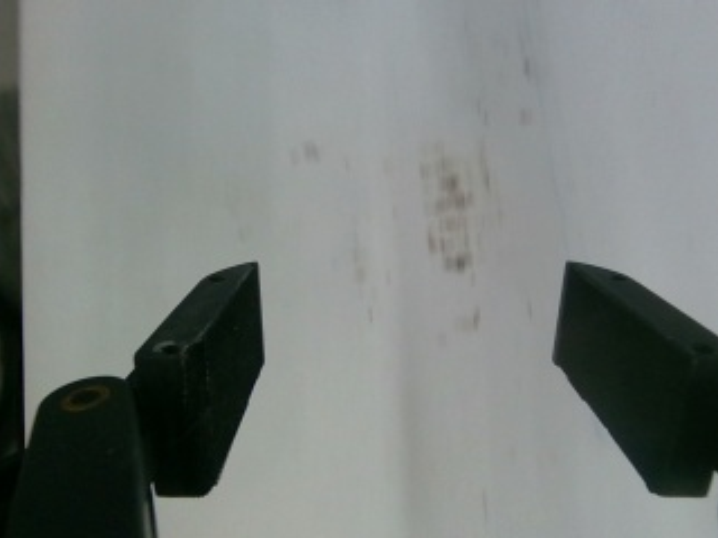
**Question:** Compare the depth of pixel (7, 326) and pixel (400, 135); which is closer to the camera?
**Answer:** Pixel (400, 135).

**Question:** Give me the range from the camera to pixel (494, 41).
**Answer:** 28.4 centimeters.

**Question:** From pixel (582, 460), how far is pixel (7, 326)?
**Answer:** 42.2 centimeters.

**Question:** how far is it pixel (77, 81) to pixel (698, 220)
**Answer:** 36.3 centimeters.

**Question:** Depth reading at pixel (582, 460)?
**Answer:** 25.8 centimeters.

